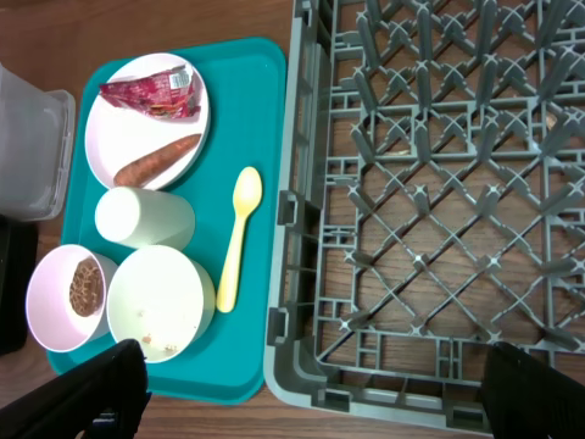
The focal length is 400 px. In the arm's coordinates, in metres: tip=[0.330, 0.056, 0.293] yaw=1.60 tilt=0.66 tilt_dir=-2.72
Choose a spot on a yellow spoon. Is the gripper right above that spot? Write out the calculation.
Yellow spoon: pixel (248, 194)
Where the gripper would land: (403, 308)
Offset right in the image ≈ -0.165 m
Offset up in the image ≈ 0.120 m
Image right, in the arm's axes = (cos(yaw), sin(yaw)) = (cos(1.60), sin(1.60)) = (-0.029, 1.000)
Image up, in the arm's axes = (-sin(yaw), cos(yaw)) = (-1.000, -0.029)
Move = offset right × image right + offset up × image up = -0.165 × (-0.029, 1.000) + 0.120 × (-1.000, -0.029) = (-0.115, -0.168) m
Goal = tip + move = (0.330, 0.056) + (-0.115, -0.168) = (0.215, -0.112) m
Length of the move = √((-0.115)² + (-0.168)²) = 0.204 m
Lined up (within 0.02 m)? 0.204 ≥ 0.02, so no
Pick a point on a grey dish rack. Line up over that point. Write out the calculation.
Grey dish rack: pixel (510, 127)
Where the gripper would land: (403, 308)
Offset right in the image ≈ 0.101 m
Offset up in the image ≈ 0.160 m
Image right, in the arm's axes = (cos(yaw), sin(yaw)) = (cos(1.60), sin(1.60)) = (-0.029, 1.000)
Image up, in the arm's axes = (-sin(yaw), cos(yaw)) = (-1.000, -0.029)
Move = offset right × image right + offset up × image up = 0.101 × (-0.029, 1.000) + 0.160 × (-1.000, -0.029) = (-0.163, 0.096) m
Goal = tip + move = (0.330, 0.056) + (-0.163, 0.096) = (0.167, 0.152) m
Length of the move = √((-0.163)² + 0.096²) = 0.189 m
Lined up before the move (within 0.02 m)? 0.189 ≥ 0.02, so no
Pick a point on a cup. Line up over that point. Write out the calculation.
Cup: pixel (144, 217)
Where the gripper would land: (403, 308)
Offset right in the image ≈ -0.244 m
Offset up in the image ≈ 0.086 m
Image right, in the arm's axes = (cos(yaw), sin(yaw)) = (cos(1.60), sin(1.60)) = (-0.029, 1.000)
Image up, in the arm's axes = (-sin(yaw), cos(yaw)) = (-1.000, -0.029)
Move = offset right × image right + offset up × image up = -0.244 × (-0.029, 1.000) + 0.086 × (-1.000, -0.029) = (-0.079, -0.246) m
Goal = tip + move = (0.330, 0.056) + (-0.079, -0.246) = (0.251, -0.190) m
Length of the move = √((-0.079)² + (-0.246)²) = 0.258 m
Lined up before the move (within 0.02 m)? 0.258 ≥ 0.02, so no
